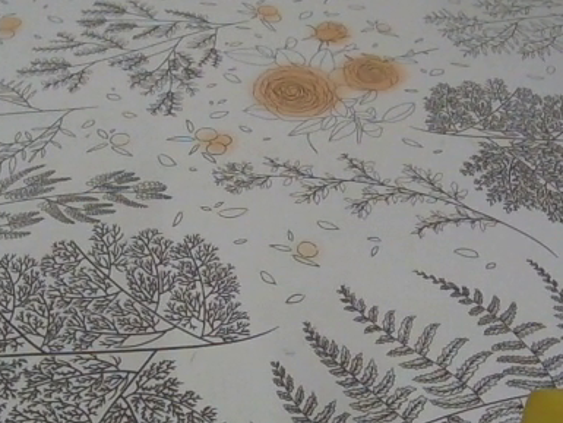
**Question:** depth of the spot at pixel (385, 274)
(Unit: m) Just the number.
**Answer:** 0.207

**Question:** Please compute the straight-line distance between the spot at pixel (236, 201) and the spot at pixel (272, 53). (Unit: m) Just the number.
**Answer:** 0.103

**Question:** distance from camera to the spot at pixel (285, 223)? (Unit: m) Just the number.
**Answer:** 0.219

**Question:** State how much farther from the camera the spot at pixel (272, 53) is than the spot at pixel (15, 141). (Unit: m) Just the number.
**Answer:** 0.057

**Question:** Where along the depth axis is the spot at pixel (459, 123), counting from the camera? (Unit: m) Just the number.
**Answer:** 0.266

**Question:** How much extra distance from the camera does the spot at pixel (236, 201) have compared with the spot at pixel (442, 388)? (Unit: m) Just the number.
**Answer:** 0.042

